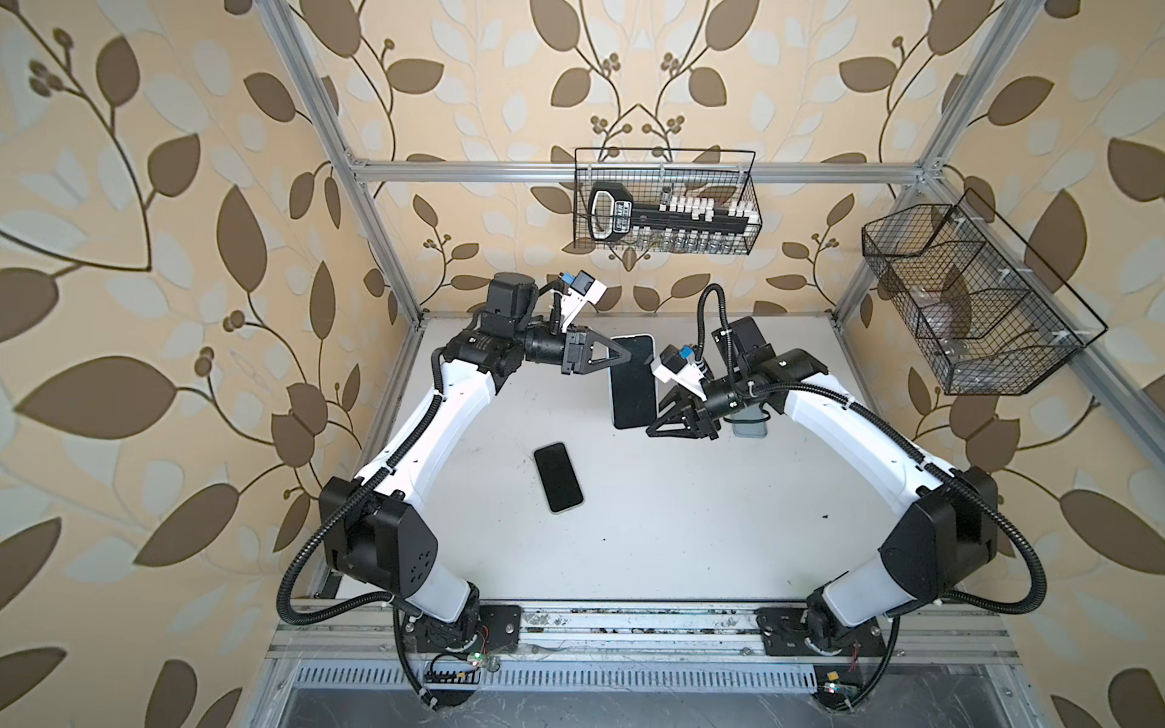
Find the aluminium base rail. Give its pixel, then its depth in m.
(703, 632), 0.759 m
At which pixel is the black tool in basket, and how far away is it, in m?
(613, 213), 0.847 m
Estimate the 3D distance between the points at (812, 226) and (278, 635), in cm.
133.1
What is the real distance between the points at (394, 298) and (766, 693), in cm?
116.8
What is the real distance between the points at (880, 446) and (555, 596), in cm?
59.1
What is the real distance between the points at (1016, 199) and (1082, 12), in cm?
25.5
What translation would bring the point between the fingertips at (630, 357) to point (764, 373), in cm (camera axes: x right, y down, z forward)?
16.8, 2.2, -8.7
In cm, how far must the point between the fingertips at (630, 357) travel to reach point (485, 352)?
21.8
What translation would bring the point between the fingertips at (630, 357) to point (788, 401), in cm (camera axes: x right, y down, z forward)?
19.3, 5.8, -10.1
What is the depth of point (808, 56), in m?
0.78
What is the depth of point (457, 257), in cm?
112.3
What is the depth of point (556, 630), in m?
0.77
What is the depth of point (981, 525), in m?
0.45
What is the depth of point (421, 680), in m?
0.71
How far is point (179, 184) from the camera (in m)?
0.60
